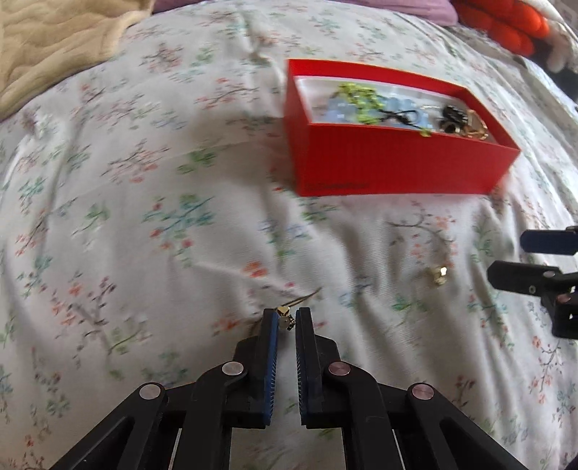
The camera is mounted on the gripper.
The small gold earring @ (285, 317) to the red jewelry box @ (390, 167), how far? (in mm) Roughly is fine. Reply in plain English. My estimate is 110mm.
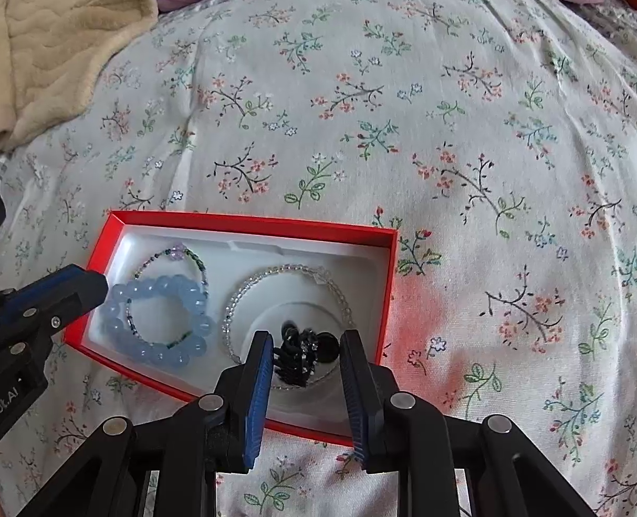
Pixel (70, 69) to the floral bedspread @ (476, 141), how far? (in mm) Roughly is fine. Reply in plain English. My estimate is 606mm.
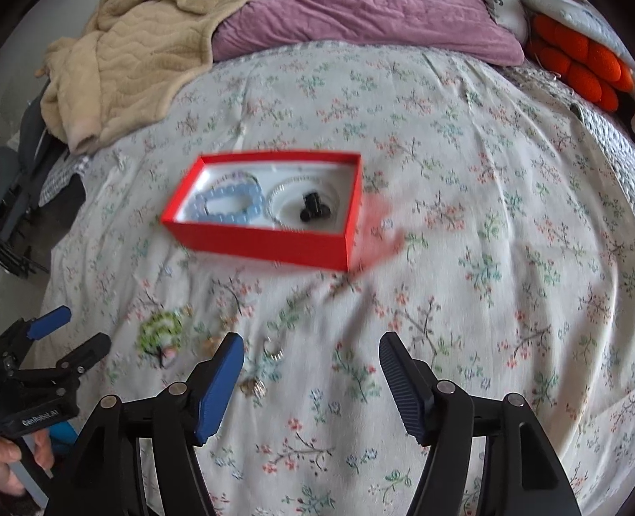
The rigid red cardboard box @ (263, 236) to the wrinkled floral bedsheet @ (488, 240), how far? (in mm) Roughly is fine. Reply in plain English. My estimate is 211mm.
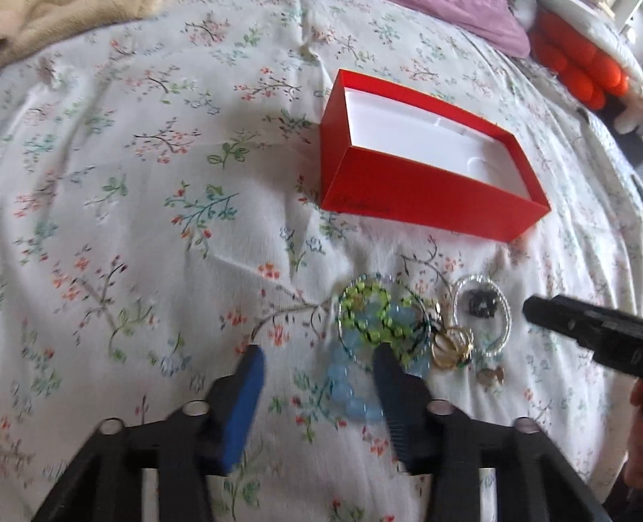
Pixel (349, 467) to the open red box @ (422, 200), how far? (in mm) Roughly is fine. Reply in plain English. My estimate is 168mm.
